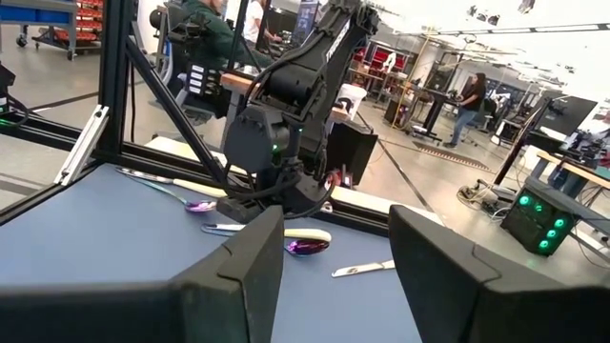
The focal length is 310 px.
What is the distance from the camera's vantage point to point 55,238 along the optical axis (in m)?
0.389

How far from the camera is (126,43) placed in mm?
515

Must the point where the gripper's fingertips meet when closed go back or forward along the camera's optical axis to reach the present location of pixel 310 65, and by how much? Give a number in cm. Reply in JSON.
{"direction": "forward", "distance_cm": 29.6}

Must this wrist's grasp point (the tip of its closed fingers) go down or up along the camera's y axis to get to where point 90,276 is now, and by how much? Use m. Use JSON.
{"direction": "down", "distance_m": 0.104}

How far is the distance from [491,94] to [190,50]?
449.8 cm

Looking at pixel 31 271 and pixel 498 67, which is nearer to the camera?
pixel 31 271

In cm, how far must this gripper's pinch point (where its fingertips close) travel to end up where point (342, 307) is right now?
36.0

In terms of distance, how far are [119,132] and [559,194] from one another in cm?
369.9

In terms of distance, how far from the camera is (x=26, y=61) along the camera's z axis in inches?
142.83

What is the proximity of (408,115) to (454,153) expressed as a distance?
3.104 feet

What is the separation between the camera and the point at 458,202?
11.484 ft

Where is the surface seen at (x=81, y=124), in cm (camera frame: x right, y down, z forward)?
(-192.4, -39.6, 265.0)

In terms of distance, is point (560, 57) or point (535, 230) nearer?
point (535, 230)

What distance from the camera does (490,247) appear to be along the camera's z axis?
2.715 metres

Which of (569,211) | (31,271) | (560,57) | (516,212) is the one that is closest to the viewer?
(31,271)

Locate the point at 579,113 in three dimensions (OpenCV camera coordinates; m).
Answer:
(2.793, -0.574, 3.125)

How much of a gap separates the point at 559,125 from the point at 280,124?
3963 mm

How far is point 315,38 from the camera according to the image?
1.392 feet

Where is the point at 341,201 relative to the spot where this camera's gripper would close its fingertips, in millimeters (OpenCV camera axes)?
(70, 49, 567)

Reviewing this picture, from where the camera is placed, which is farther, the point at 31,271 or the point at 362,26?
the point at 362,26

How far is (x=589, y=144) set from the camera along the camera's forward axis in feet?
10.009

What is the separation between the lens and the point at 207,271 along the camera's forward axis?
62 mm

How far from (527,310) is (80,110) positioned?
11.795 feet

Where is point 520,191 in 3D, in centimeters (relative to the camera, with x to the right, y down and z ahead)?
(221.7, 22.3, 315.2)

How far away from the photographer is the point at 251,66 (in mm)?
2029

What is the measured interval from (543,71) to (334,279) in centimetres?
523.5

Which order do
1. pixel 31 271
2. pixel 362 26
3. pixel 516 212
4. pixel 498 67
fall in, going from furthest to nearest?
1. pixel 498 67
2. pixel 516 212
3. pixel 362 26
4. pixel 31 271
